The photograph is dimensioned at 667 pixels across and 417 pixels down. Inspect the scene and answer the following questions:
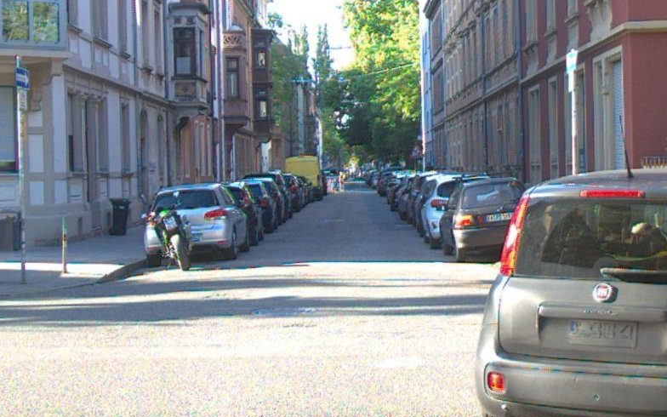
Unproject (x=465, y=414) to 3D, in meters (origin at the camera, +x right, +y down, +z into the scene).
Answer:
(0.83, 1.23, 8.63)

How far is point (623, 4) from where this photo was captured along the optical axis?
2691 centimetres

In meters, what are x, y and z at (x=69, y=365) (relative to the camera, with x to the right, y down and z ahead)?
(-2.11, 1.20, 11.14)

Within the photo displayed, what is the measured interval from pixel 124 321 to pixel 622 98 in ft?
53.9

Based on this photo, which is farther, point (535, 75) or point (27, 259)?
point (535, 75)

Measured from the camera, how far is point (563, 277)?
23.5ft

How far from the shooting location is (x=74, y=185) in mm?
32678

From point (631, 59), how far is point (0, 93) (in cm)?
1351

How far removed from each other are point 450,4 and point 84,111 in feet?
145

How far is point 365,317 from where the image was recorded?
1407 cm

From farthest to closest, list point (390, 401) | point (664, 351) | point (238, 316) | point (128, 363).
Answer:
point (238, 316), point (128, 363), point (390, 401), point (664, 351)

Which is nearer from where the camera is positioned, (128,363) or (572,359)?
(572,359)

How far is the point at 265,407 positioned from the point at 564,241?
2.70m

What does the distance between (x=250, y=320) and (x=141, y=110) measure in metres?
29.6

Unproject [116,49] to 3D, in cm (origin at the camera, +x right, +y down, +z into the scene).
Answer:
(-608, -425, 3868)

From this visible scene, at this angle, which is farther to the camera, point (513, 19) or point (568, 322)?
point (513, 19)

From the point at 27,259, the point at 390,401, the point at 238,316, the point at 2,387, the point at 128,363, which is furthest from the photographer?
the point at 27,259

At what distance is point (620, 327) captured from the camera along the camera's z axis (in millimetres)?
6927

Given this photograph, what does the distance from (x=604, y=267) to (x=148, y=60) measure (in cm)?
3908

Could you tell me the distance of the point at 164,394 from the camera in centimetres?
975

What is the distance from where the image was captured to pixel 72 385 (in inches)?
402

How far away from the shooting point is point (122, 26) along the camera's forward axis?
4073 cm

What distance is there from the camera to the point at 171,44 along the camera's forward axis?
164ft
